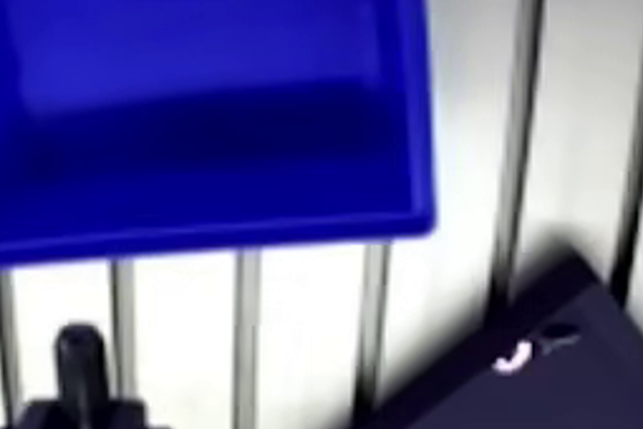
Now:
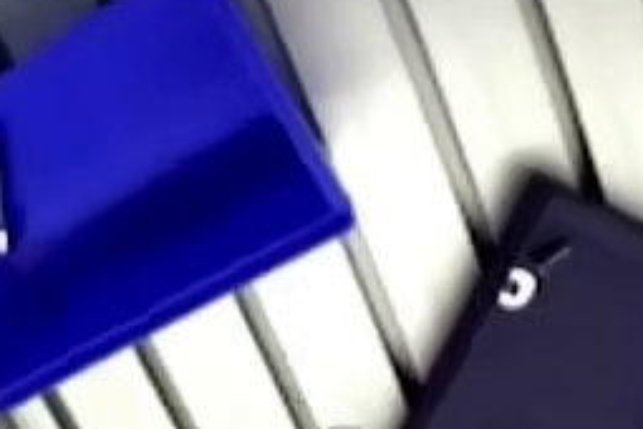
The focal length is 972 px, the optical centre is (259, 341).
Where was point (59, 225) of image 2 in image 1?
[95, 100]
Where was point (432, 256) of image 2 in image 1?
[443, 288]
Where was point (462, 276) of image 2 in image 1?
[463, 320]
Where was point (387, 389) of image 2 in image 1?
[342, 400]
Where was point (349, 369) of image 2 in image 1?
[314, 364]
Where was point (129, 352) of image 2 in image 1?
[107, 260]
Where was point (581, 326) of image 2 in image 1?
[549, 413]
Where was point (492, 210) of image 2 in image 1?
[520, 271]
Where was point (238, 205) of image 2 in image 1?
[290, 160]
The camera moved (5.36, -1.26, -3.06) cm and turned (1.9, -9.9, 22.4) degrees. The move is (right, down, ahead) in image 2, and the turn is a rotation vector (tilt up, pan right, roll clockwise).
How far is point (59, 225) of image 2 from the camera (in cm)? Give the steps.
Match in image 1: (95, 100)
Lens distortion: too large to triangulate
Depth by eye: about 39.1 cm
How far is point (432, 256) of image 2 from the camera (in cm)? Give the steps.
Match in image 1: (443, 288)
Lens distortion: small
Without the rotation = (443, 288) rotated by (-1.9, 9.9, -22.4) degrees = (590, 215)
Parallax in x = 590 - 432 = 158 px
Pixels from centre = 590 - 259 = 331 px
Depth = (focal length * move right - pixels from centre * move ahead) / parallax = (972 * 5.36 - 331 * (-3.06)) / 158 = (5209.92 - (-1012.86)) / 158 = 6222.78 / 158 = 39.4 cm
